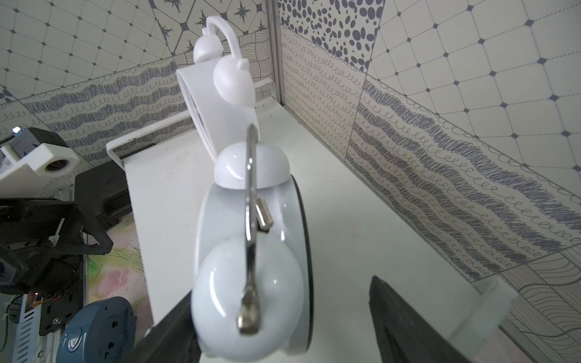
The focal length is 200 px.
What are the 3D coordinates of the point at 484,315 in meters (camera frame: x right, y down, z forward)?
(0.111, 0.073, 0.115)

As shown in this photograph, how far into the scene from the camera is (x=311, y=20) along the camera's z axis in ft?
1.745

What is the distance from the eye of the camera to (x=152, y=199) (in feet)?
0.652

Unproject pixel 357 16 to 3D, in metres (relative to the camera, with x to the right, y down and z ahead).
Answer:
(0.144, -0.309, 0.418)

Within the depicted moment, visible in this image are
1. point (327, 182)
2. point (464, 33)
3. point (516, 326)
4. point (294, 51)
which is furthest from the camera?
point (294, 51)

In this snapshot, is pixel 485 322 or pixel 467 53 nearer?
pixel 485 322

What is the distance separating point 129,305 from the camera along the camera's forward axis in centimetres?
41.1

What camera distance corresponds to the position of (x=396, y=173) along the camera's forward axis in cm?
50.1

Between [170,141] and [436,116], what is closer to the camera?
[170,141]

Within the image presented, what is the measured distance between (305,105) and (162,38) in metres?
0.455

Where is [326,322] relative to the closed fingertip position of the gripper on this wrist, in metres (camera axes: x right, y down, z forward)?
(0.025, 0.039, 0.040)

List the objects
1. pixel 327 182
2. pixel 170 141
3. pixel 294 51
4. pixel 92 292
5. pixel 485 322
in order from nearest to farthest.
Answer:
pixel 485 322 → pixel 327 182 → pixel 170 141 → pixel 92 292 → pixel 294 51

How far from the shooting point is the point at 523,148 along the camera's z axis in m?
0.284

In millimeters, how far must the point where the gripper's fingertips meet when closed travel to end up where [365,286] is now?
78

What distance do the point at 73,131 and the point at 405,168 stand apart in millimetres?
875

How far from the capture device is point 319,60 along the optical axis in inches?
22.51

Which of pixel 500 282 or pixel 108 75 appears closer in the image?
pixel 500 282

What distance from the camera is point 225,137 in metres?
0.163

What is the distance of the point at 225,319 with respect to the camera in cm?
6.1

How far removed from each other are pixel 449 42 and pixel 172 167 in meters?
0.420

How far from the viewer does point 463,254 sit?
437 mm

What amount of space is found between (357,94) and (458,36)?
22.2 centimetres

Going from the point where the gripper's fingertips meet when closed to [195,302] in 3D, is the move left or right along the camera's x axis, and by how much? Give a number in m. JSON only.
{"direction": "left", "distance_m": 0.030}

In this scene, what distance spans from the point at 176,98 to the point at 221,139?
2.021ft

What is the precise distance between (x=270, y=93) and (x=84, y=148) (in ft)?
2.161

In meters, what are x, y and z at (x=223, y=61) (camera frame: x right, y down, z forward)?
(-0.047, -0.079, 0.149)

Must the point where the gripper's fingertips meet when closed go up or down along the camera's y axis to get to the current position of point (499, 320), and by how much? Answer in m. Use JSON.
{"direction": "down", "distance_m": 0.024}
